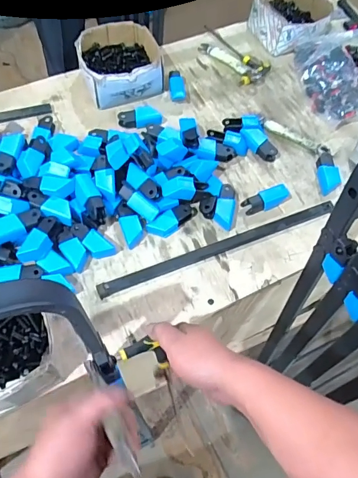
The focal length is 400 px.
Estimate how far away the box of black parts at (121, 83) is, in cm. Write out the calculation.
Opposite edges: (81, 72), (161, 50)
Actual size ≈ 17.7 cm
Apparent size = √((161 − 81)² + (72 − 50)²) = 83 px
Depth = focal length × actual size / apparent size = 400 × 17.7 / 83 = 85.3 cm
